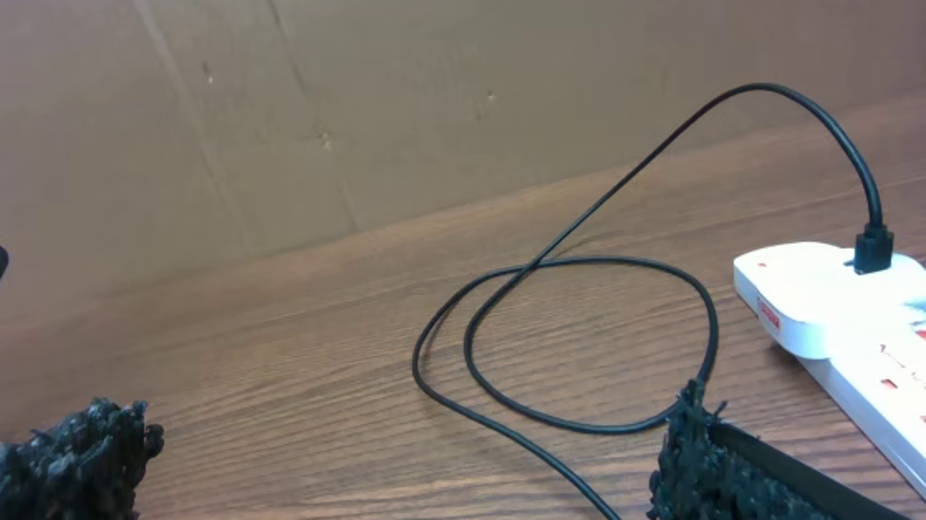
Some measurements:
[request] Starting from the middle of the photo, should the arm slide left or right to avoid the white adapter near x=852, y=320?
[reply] left
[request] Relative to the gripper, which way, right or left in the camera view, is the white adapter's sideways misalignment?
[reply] right
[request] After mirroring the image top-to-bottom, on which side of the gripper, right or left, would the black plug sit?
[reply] right
